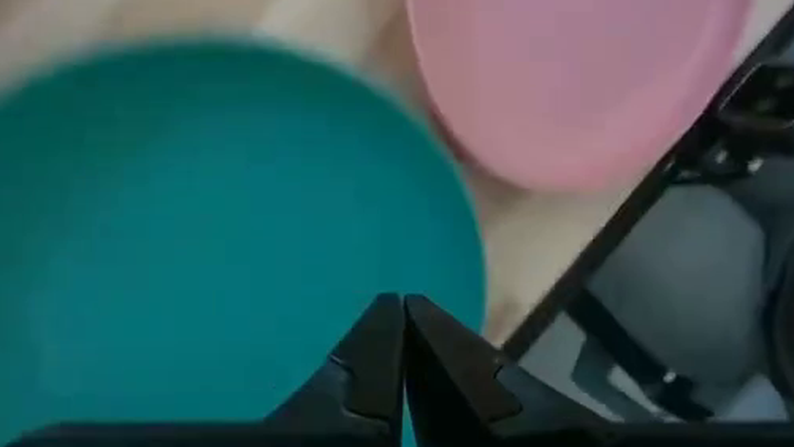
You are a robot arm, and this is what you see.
Please report the left/right offset of the pink plate @ (579, 27) from the gripper. Tell me briefly.
Best guess: 10.0 centimeters right.
Please report the left/right offset of the teal plate @ (141, 241) from the gripper. Tell me briefly.
Best guess: 10.7 centimeters left.
Relative to the claw's center line in the wrist camera, how far up or down is the pink plate @ (579, 27)? Tell me briefly.
It's 6.1 centimeters up.
Need depth of the pink plate @ (579, 27) from the camera. Tell me briefly.
Roughly 25.4 centimeters from the viewpoint.
